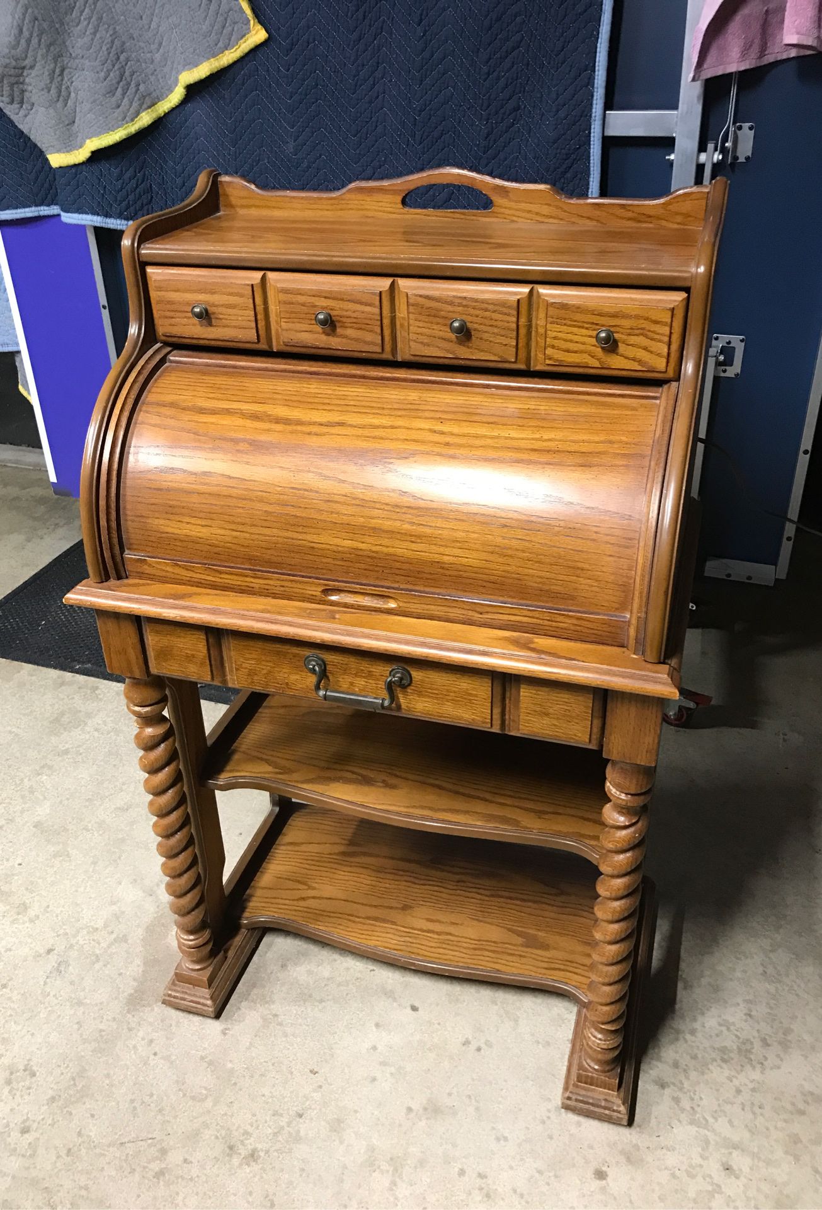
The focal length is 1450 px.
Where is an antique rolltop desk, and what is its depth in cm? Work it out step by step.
Location: (407, 576)
Edge pixels: (386, 184), (567, 1106)
Span in pixels = sqrt((567 - 386)^2 + (1106 - 184)^2) = 940 px
True span ≈ 115.0 cm
Depth = focal length * true span / span in pixels = 1450 * 115.0 / 940 = 177.4 cm
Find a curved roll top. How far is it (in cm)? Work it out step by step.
Location: (399, 488)
Edge pixels: (123, 464), (656, 517)
Span in pixels = sqrt((656 - 123)^2 + (517 - 464)^2) = 536 px
True span ≈ 63.0 cm
Depth = focal length * true span / span in pixels = 1450 * 63.0 / 536 = 170.4 cm
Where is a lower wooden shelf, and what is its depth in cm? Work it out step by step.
Location: (414, 773)
Edge pixels: (210, 737), (602, 806)
Span in pixels = sqrt((602 - 210)^2 + (806 - 737)^2) = 398 px
True span ≈ 55.2 cm
Depth = focal length * true span / span in pixels = 1450 * 55.2 / 398 = 201.1 cm
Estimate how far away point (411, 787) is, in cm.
198.2
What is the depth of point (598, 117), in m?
2.504
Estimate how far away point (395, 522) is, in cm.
169.4
